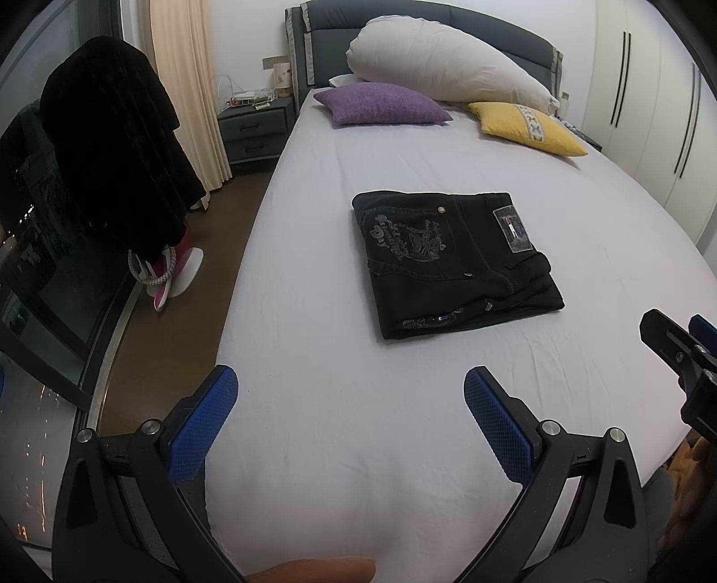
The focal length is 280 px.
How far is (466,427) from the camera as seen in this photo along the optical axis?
0.561ft

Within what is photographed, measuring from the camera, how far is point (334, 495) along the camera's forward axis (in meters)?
0.14

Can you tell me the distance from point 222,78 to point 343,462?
2.09m

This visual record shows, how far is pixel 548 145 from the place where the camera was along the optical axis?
2.074ft

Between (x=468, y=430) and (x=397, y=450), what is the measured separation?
0.177 ft

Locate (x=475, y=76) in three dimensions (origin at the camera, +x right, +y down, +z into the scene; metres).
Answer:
(0.528, -0.932, 0.838)

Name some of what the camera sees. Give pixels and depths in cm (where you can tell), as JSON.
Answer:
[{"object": "black pants", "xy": [453, 265]}, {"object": "bed", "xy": [448, 448], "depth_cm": 16.2}, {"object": "large white pillow", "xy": [448, 67], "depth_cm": 84.2}, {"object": "dark garment", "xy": [112, 148]}, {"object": "grey nightstand", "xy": [252, 130], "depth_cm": 127.6}, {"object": "yellow cushion", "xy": [529, 128], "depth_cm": 64.0}]

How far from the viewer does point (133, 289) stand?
93.6 centimetres

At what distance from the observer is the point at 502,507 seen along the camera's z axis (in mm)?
127

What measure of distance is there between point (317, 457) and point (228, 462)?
0.07 metres

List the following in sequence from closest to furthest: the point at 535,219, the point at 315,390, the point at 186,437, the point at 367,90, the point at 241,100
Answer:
1. the point at 186,437
2. the point at 315,390
3. the point at 535,219
4. the point at 367,90
5. the point at 241,100

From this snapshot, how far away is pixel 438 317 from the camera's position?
0.23 m

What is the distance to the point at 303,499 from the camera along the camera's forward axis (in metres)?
0.14

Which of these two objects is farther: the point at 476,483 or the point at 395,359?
the point at 395,359

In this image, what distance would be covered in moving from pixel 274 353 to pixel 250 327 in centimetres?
3.7

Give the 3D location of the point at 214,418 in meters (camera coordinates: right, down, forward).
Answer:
(-0.050, 0.046, 0.083)

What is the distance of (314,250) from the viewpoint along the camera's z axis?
0.969 feet

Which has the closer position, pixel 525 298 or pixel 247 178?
pixel 525 298
